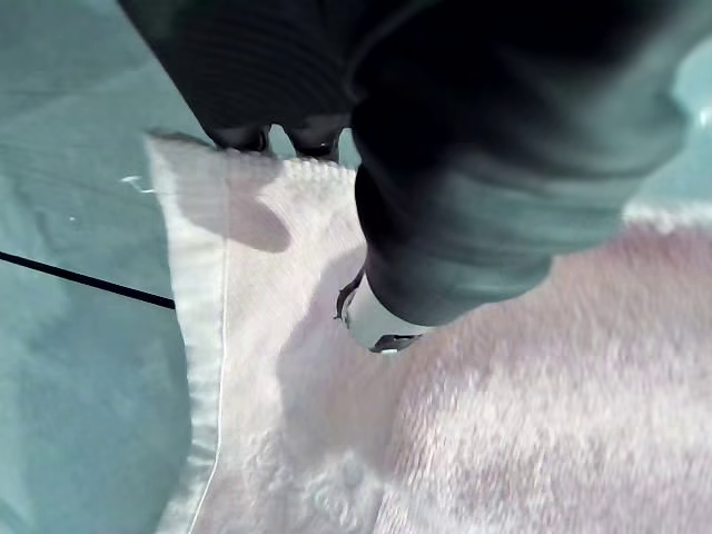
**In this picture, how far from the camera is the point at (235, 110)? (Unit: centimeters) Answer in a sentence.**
The depth at the point at (235, 110) is 10.3 cm.

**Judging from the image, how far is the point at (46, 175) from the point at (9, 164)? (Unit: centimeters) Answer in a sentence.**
Going straight from the point at (46, 175) to the point at (9, 164) covers 3.9 cm.

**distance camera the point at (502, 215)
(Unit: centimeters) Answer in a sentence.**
The range from the camera to the point at (502, 215) is 6.0 cm.

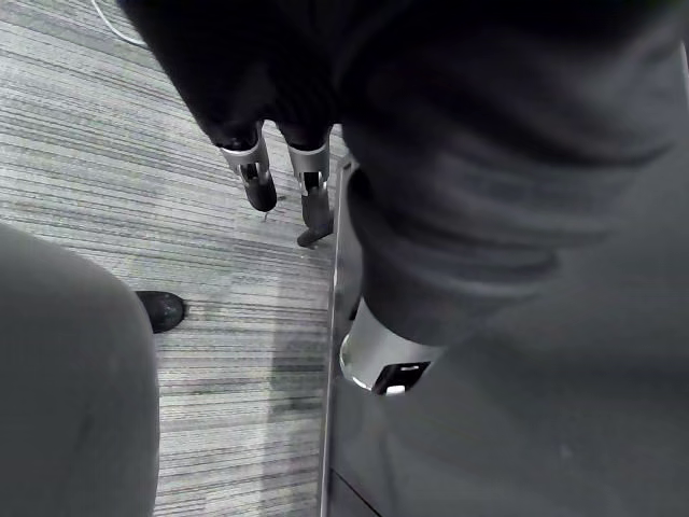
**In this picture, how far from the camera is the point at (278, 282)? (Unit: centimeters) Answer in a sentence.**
The depth at the point at (278, 282) is 60.9 cm.

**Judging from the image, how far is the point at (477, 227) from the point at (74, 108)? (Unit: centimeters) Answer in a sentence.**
Going straight from the point at (477, 227) to the point at (74, 108) covers 64.7 cm.

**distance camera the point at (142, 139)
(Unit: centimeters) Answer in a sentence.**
The range from the camera to the point at (142, 139) is 52.0 cm.

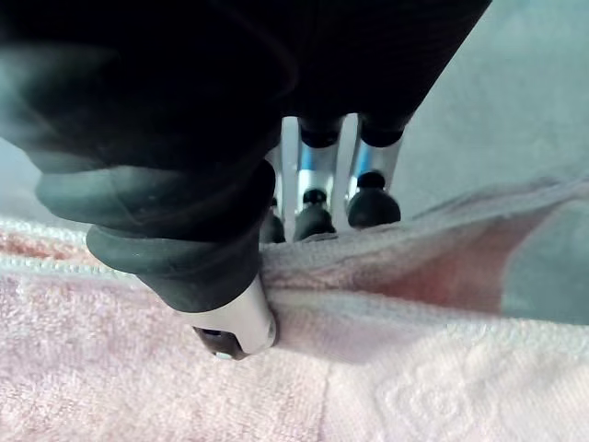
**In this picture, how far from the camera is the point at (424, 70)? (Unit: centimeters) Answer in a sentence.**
The depth at the point at (424, 70) is 8.6 cm.

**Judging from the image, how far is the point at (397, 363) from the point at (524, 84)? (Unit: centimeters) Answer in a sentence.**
Going straight from the point at (397, 363) to the point at (524, 84) covers 16.8 cm.

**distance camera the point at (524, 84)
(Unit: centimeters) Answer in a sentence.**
The range from the camera to the point at (524, 84) is 14.6 cm.

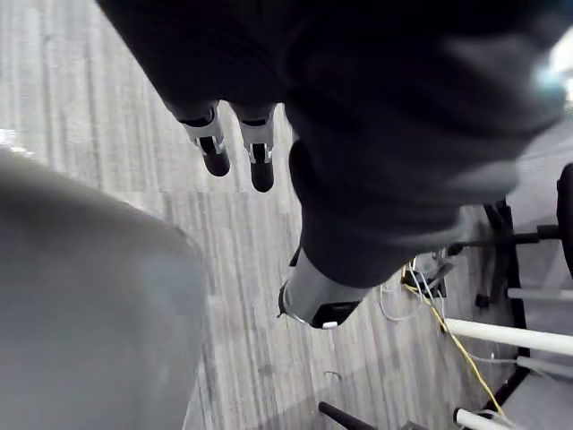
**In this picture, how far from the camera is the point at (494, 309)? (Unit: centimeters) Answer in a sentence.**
The depth at the point at (494, 309) is 145.6 cm.

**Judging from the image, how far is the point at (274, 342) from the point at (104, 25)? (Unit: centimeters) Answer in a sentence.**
Going straight from the point at (274, 342) to the point at (104, 25) covers 78.5 cm.

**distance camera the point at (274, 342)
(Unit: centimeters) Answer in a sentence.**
The range from the camera to the point at (274, 342) is 71.9 cm.

